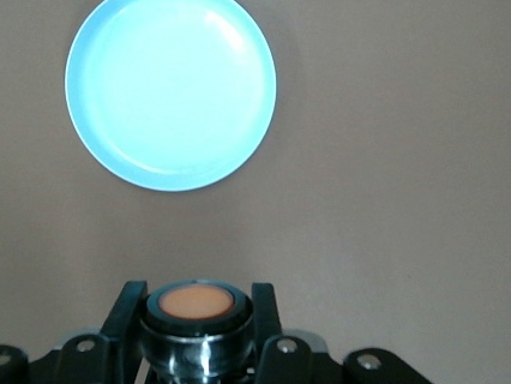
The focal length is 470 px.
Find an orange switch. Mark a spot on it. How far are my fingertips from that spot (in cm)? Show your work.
Where the fingertips would meet: at (197, 325), depth ≈ 16.4 cm
Orange switch: at (194, 301), depth ≈ 14.5 cm
Forward = object depth - fingertip depth = 14.5 - 16.4 = -1.9 cm
Right of the fingertips ≈ 0.0 cm
Down from the fingertips ≈ -1.5 cm
Total distance = sqrt(forward^2 + right^2 + down^2) = sqrt((-1.9)^2 + 0.0^2 + (-1.5)^2) = 2.4 cm
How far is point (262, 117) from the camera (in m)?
0.42
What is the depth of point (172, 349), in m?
0.13
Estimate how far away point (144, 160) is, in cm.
43.3
